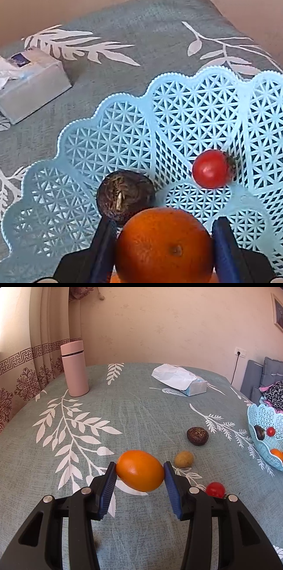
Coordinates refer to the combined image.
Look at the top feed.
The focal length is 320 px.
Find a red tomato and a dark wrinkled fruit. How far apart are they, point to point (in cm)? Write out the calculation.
Red tomato: pixel (210, 169), depth ≈ 20.4 cm
Dark wrinkled fruit: pixel (124, 195), depth ≈ 20.4 cm
Offset across the image ≈ 5.8 cm
Depth offset = 20.4 − 20.4 = 0.0 cm
Straight-line distance = √(offset across the image² + depth offset²) = √(5.8² + 0.0²) = 5.8 cm
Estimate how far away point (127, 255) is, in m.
0.106
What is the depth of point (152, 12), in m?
0.472
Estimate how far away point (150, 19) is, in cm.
46.4
